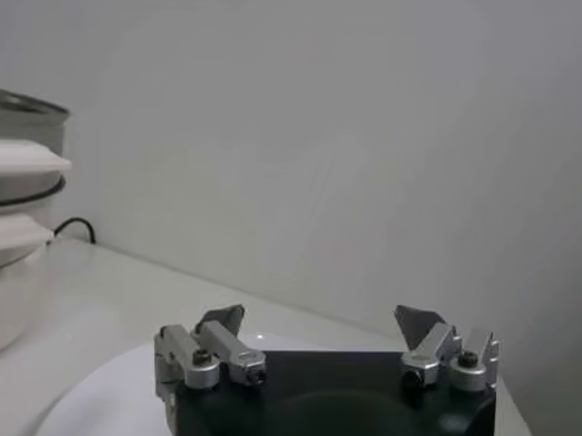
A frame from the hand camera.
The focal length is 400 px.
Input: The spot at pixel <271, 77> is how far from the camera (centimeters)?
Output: Around 53.8 centimeters.
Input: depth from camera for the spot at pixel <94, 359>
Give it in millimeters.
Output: 397 millimeters or so.
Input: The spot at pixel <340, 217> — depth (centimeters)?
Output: It's 54.1 centimeters away.
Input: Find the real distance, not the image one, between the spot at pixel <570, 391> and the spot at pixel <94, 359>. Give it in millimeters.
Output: Roughly 568 millimeters.
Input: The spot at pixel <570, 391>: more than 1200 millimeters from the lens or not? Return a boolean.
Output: False
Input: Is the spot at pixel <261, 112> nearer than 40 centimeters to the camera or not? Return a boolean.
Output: False
